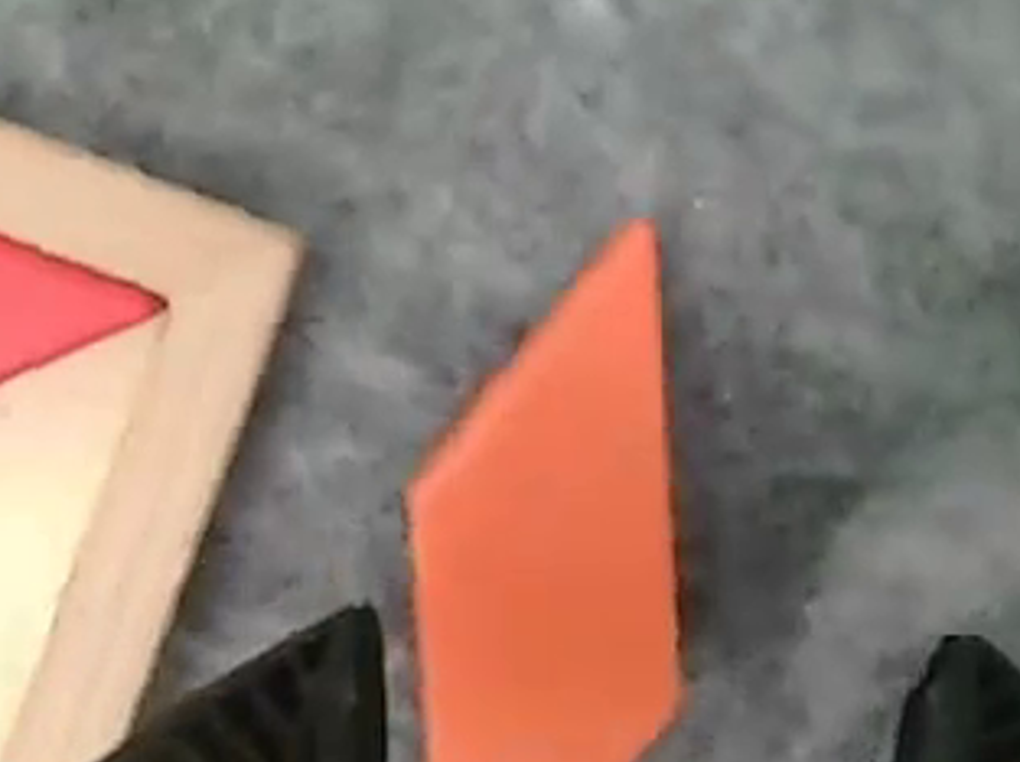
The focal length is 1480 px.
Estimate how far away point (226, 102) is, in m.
0.143
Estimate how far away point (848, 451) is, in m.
0.151
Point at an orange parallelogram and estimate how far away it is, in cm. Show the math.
Pixel: (549, 591)
Endpoints: (411, 598), (675, 584)
Apparent size = √((675 − 411)² + (598 − 584)²) = 264 px
Physical size ≈ 2.6 cm
Distance from the camera = focal length × physical size / apparent size = 1480 × 2.6 / 264 = 14.6 cm
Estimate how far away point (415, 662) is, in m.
0.153
